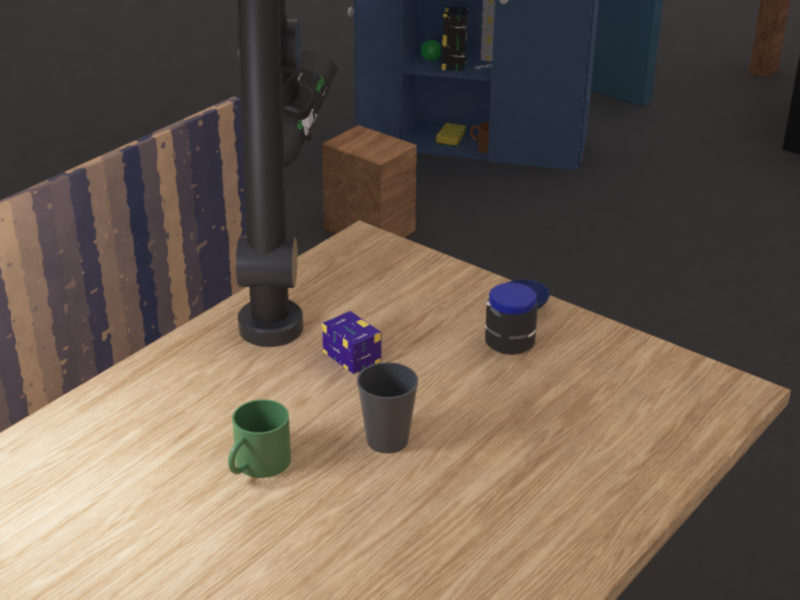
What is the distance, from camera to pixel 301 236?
371.7 cm

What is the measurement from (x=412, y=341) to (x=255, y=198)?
14.17 inches

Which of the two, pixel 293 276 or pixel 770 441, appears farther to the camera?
pixel 770 441

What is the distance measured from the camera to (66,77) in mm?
4701

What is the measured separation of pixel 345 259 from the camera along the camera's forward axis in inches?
93.38

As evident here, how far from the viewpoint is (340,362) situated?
2.08 m

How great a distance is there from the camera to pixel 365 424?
188.6cm

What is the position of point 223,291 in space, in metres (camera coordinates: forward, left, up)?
(2.743, 0.378, 0.018)

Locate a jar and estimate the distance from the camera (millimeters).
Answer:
(511, 318), 2070 millimeters

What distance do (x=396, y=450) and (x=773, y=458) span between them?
4.271ft

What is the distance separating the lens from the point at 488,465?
187.5cm

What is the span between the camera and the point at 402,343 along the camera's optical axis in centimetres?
214.1

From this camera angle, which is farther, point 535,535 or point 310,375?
point 310,375

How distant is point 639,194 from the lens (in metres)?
3.95

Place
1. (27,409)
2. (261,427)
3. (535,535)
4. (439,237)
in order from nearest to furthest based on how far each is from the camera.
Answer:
(535,535)
(261,427)
(27,409)
(439,237)

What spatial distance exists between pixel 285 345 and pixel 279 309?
0.06 metres

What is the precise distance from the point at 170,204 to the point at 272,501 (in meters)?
0.90

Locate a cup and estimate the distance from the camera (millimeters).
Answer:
(387,412), 1844 millimeters

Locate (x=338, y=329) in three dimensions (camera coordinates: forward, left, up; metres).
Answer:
(2.070, 0.099, -0.048)
